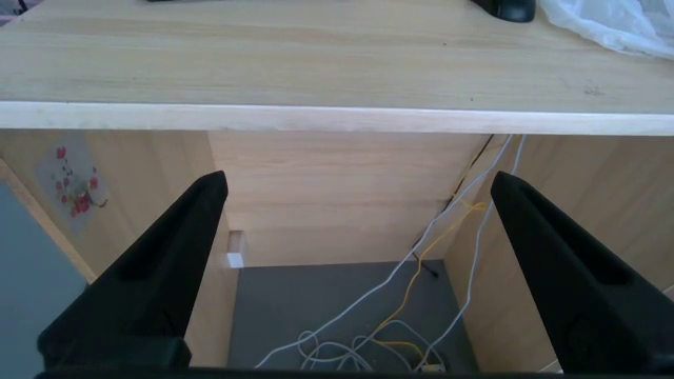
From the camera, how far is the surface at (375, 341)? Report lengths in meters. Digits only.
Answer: 1.039
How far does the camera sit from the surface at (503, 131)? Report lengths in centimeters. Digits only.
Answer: 24.3
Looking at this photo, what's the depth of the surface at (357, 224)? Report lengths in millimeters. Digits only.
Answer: 1041
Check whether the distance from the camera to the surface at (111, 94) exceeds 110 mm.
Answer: yes
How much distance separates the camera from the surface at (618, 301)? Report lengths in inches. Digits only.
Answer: 3.0
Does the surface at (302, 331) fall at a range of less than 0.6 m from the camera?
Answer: no
